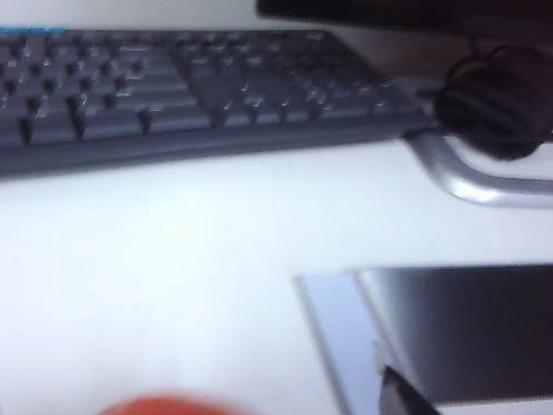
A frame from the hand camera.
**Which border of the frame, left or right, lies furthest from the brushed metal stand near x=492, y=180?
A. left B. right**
A

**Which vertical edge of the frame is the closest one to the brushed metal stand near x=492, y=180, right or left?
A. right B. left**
A

